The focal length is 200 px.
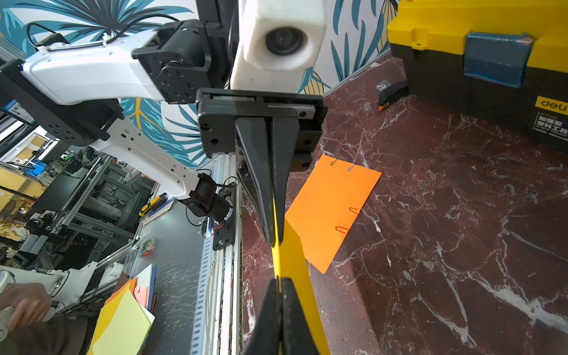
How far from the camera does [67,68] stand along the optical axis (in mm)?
234

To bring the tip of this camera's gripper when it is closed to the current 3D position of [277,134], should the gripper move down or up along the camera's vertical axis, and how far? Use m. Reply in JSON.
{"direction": "up", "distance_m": 0.077}

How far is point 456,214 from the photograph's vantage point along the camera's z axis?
0.961 feet

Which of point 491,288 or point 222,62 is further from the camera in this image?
point 491,288

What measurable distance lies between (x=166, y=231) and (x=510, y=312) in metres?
0.852

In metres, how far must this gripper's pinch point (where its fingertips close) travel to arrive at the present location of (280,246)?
0.030

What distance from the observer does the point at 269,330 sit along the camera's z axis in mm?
65

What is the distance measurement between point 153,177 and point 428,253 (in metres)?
0.509

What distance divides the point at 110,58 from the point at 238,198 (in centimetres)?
42.9

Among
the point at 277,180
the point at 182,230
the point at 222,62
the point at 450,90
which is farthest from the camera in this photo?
the point at 182,230

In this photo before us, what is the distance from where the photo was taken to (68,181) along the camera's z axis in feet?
6.333

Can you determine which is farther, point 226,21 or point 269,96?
point 226,21

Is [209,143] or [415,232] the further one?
[415,232]

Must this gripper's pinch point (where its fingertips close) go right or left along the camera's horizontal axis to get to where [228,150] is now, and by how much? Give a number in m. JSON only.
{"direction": "left", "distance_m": 0.045}

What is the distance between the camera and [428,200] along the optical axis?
1.060 ft

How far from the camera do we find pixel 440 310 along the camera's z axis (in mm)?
254

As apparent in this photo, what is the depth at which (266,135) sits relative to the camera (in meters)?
0.138

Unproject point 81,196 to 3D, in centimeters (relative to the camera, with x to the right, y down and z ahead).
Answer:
(-183.7, 18.7, 185.0)

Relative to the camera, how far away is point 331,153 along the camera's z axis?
492 millimetres

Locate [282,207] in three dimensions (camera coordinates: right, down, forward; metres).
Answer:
(0.003, 0.019, 0.129)

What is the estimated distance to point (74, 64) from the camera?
0.230 m

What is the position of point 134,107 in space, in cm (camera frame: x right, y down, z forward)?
(-48.3, -21.1, 66.7)

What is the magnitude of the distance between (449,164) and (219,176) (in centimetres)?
64.5

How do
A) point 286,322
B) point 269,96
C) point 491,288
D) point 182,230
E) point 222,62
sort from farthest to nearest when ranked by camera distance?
point 182,230, point 491,288, point 222,62, point 269,96, point 286,322

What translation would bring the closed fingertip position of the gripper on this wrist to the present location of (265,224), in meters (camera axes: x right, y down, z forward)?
(-0.010, -0.020, 0.036)

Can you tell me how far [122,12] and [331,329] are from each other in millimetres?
791

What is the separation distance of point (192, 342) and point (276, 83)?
1.736 feet
